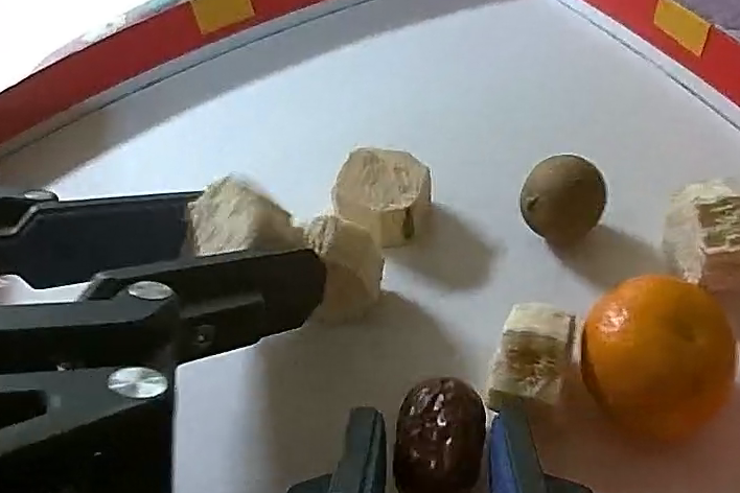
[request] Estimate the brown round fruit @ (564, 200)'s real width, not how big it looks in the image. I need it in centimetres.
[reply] It measures about 2.2 cm.
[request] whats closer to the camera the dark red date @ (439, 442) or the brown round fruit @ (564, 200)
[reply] The closer one is the dark red date.
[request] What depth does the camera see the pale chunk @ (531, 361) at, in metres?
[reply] Roughly 0.125 m.
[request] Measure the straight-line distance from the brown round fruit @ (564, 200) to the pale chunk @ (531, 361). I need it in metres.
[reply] It comes to 0.050 m.
